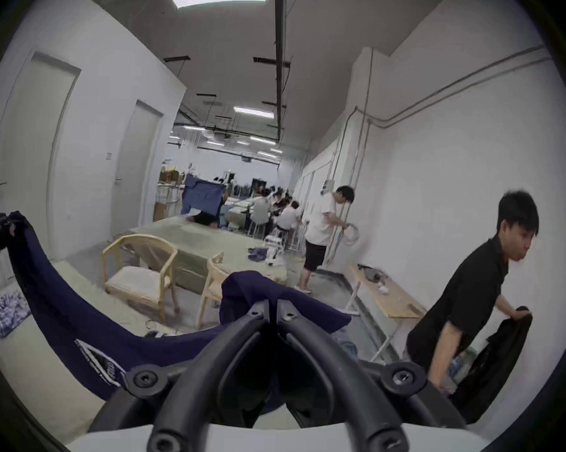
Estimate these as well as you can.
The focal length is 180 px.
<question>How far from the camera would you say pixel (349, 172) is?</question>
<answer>About 3.21 metres.</answer>
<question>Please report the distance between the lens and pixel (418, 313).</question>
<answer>About 1.23 metres.</answer>
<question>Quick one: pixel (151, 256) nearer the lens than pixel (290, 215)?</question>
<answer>Yep.</answer>
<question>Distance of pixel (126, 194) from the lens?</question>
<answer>About 2.43 metres.</answer>
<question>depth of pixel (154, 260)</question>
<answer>About 1.71 metres.</answer>
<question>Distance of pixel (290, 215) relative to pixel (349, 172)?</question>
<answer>About 1.78 metres.</answer>
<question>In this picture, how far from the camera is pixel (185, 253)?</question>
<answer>About 1.74 metres.</answer>
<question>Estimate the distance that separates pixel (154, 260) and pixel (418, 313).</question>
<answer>About 2.72 metres.</answer>
